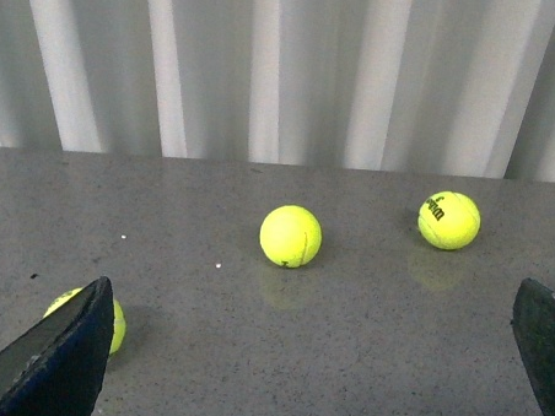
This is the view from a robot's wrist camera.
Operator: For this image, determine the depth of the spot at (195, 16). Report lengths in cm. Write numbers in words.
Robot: Sixty-five centimetres
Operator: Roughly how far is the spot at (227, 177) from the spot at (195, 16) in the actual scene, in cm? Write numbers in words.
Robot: Twenty-two centimetres
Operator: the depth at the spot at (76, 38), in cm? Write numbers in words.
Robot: Sixty-six centimetres
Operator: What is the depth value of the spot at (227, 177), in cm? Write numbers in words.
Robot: Seventy-one centimetres
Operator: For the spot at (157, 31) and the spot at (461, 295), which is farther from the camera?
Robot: The spot at (157, 31)
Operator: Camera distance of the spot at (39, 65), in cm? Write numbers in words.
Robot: Seventy centimetres
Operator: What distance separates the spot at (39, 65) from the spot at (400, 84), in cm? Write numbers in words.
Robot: Fifty-two centimetres
